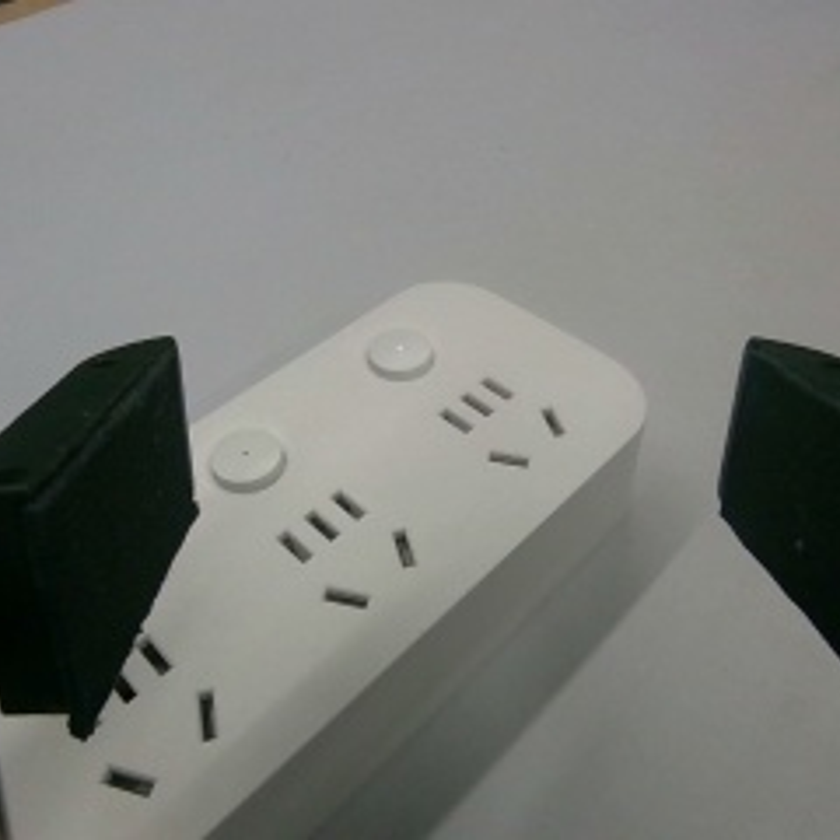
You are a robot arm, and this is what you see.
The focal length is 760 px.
After rotating the image a quarter turn to the right, would the round button at 250,456 sit below or above the power strip? Answer: above
From which side should air be blown at the round button at 250,456 to move it toward the photo's middle, left or right? Answer: left
